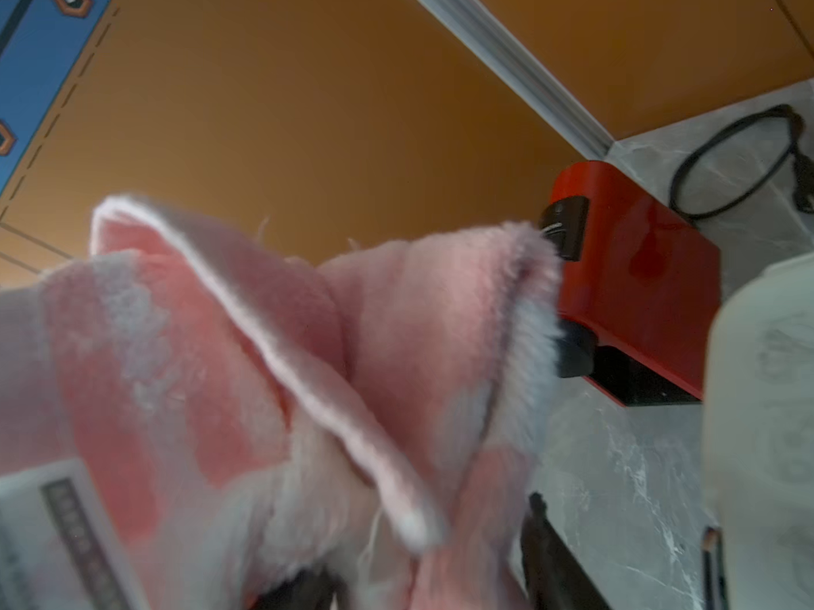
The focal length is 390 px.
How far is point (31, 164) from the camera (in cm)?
51.5
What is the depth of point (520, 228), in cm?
9.0
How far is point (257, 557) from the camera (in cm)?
6.9
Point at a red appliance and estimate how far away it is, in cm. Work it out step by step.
Location: (642, 285)
Edge pixels: (628, 177), (636, 405)
Span in pixels = sqrt((636 - 628)**2 + (405 - 177)**2) = 228 px
Actual span ~ 24.1 cm
Depth = focal length * actual span / span in pixels = 390 * 24.1 / 228 = 41.2 cm
